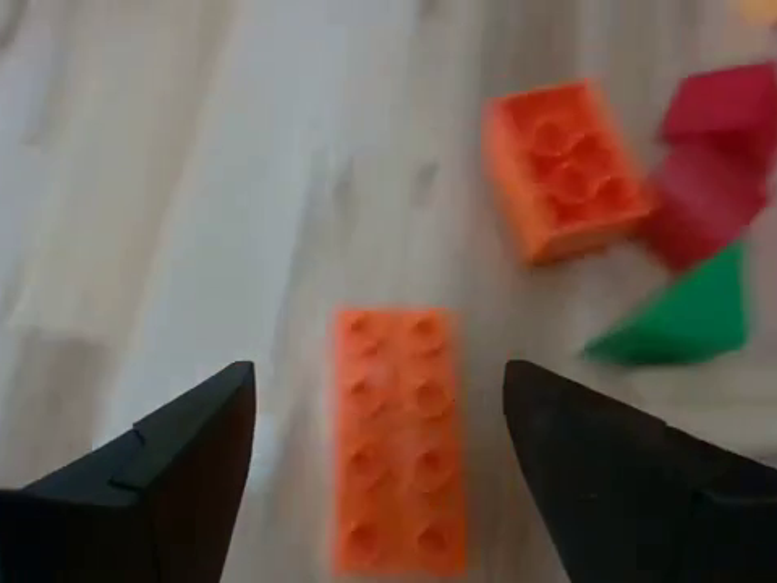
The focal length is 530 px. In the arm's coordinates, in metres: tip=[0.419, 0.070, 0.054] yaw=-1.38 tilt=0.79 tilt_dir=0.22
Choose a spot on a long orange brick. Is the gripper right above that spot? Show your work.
Long orange brick: at (399, 428)
Spot straight below the gripper: (374, 409)
Offset right in the picture ≈ 0.005 m
Offset up in the picture ≈ -0.004 m
Picture right, in the arm's axes = (cos(yaw), sin(yaw)) = (cos(-1.38), sin(-1.38)) = (0.190, -0.982)
Picture up, in the arm's axes = (-sin(yaw), cos(yaw)) = (0.982, 0.190)
Move = offset right × picture right + offset up × picture up = 0.005 × (0.190, -0.982) + (-0.004) × (0.982, 0.190) = (-0.003, -0.006) m
New position = tip + move = (0.419, 0.070) + (-0.003, -0.006) = (0.416, 0.064) m
Length of the move = √((-0.003)² + (-0.006)²) = 0.007 m
Lined up (within 0.02 m)? 0.007 < 0.02, so yes
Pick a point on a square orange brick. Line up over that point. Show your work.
Square orange brick: at (567, 167)
Spot straight below the gripper: (374, 409)
Offset right in the picture ≈ 0.057 m
Offset up in the picture ≈ 0.068 m
Picture right, in the arm's axes = (cos(yaw), sin(yaw)) = (cos(-1.38), sin(-1.38)) = (0.190, -0.982)
Picture up, in the arm's axes = (-sin(yaw), cos(yaw)) = (0.982, 0.190)
Move = offset right × picture right + offset up × picture up = 0.057 × (0.190, -0.982) + 0.068 × (0.982, 0.190) = (0.078, -0.043) m
New position = tip + move = (0.419, 0.070) + (0.078, -0.043) = (0.497, 0.027) m
Length of the move = √(0.078² + (-0.043)²) = 0.089 m
Lined up to begin with (within 0.02 m)? 0.089 ≥ 0.02, so no
